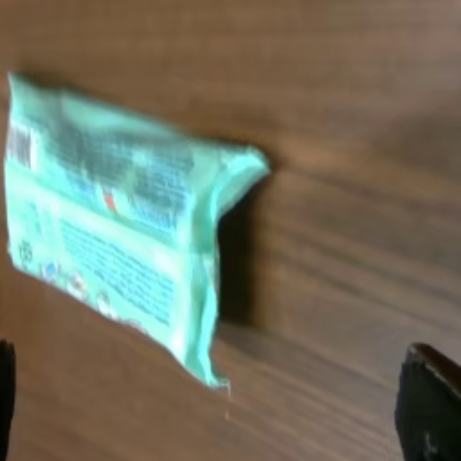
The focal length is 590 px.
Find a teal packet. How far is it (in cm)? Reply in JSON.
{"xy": [123, 188], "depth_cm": 19.0}
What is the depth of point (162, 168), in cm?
18.3
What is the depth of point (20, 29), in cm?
24.4
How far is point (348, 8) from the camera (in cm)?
15.5
